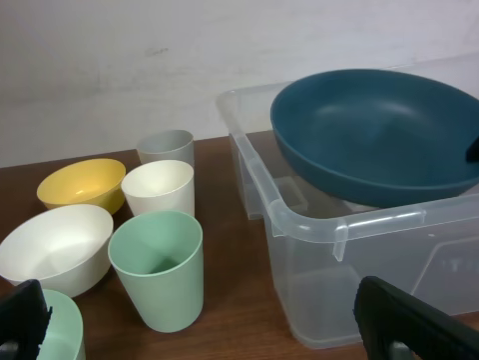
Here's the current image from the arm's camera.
Q1. Swiping the green cup toward the gripper: left or right, from the camera's view?
A1. Right.

Q2. Should a person facing the camera turn right to look at the green cup?
A2. Yes.

Q3. Which half of the photo, right or left, would you crop off to keep the part of the blue bowl located at (355, 121)?
A3. Left.

